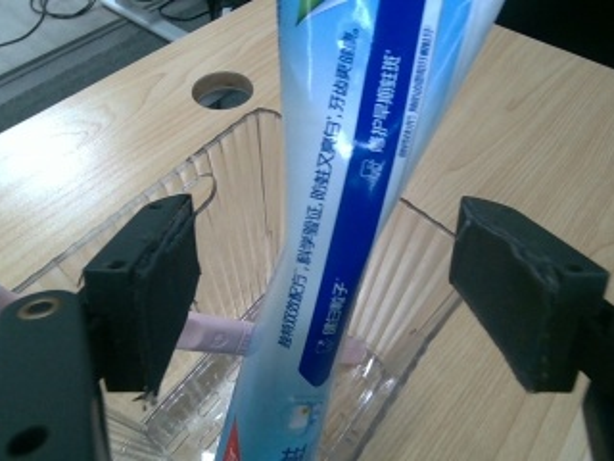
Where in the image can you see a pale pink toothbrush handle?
(213, 335)

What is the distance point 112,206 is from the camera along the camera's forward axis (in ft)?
0.85

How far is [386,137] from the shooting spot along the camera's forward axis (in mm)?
98

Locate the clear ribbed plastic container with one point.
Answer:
(227,193)

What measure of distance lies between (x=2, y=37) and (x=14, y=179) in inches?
61.03

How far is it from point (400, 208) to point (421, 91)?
4.2cm

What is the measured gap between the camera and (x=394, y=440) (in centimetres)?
19.0

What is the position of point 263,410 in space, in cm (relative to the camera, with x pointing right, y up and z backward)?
(-1.3, -5.2, -12.0)

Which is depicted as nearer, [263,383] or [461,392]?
[263,383]

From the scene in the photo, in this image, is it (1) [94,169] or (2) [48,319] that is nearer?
(2) [48,319]

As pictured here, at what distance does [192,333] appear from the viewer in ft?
0.43

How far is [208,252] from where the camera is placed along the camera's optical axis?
0.17m

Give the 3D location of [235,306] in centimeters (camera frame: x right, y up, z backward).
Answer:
(-3.6, -3.8, -20.9)

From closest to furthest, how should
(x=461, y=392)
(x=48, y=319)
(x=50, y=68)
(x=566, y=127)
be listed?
(x=48, y=319) → (x=461, y=392) → (x=566, y=127) → (x=50, y=68)

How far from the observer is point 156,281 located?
76 mm

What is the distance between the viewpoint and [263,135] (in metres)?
0.15

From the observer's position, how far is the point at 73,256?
0.12m

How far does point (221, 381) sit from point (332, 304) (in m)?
0.12

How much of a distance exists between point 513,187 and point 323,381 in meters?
0.23
